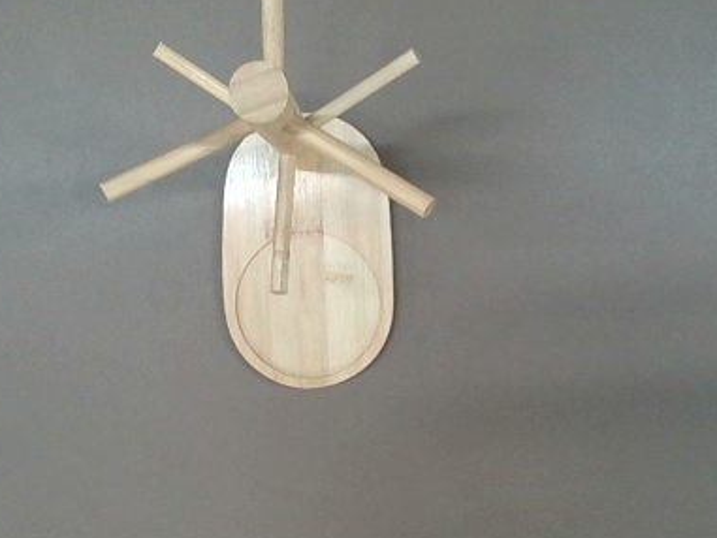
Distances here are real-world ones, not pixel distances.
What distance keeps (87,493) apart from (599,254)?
0.479 metres

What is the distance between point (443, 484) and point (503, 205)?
0.785ft

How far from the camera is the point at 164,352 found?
604 millimetres

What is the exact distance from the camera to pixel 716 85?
1.950 feet

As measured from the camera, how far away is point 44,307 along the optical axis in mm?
601

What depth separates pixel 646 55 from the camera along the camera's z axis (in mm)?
592

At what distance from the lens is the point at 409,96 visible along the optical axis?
0.593 metres

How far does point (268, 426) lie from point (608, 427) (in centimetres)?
28.9

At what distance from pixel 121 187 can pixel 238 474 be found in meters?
0.352

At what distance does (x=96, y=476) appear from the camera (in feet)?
2.001

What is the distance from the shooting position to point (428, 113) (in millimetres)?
594

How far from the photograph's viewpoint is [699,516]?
24.30 inches

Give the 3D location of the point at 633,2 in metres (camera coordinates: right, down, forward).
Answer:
(0.211, -0.203, 0.590)

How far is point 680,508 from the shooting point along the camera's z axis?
616 millimetres

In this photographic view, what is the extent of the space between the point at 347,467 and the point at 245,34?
1.185ft

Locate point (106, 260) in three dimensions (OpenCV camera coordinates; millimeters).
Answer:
(-208, -6, 599)

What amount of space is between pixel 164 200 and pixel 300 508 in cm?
28.4

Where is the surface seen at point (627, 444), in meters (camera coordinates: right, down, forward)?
(0.229, 0.150, 0.613)
